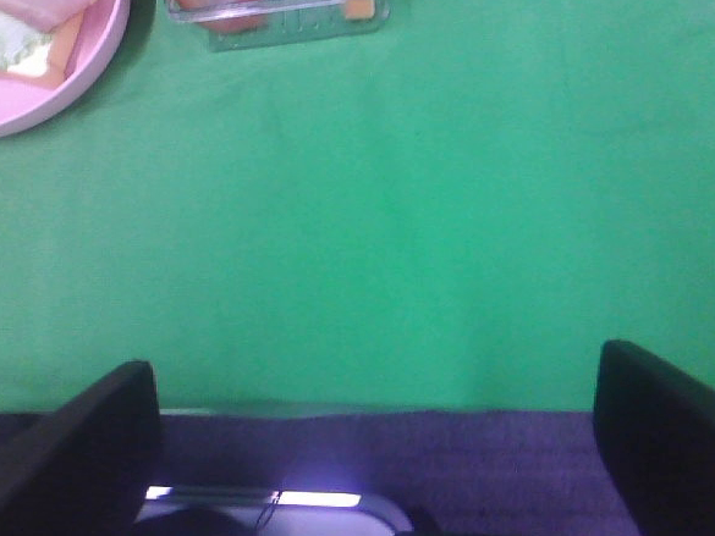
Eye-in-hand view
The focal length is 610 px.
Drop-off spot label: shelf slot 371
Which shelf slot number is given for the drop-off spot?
The drop-off spot is shelf slot 371.
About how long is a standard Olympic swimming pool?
An Olympic swimming pool is 50 metres long.
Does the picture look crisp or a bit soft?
A bit soft and blurry.
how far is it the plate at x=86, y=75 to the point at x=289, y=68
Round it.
13 cm.
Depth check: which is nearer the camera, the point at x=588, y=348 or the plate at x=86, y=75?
The point at x=588, y=348.
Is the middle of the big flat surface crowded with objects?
No, it's empty.
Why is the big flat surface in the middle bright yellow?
It's green, not yellow.
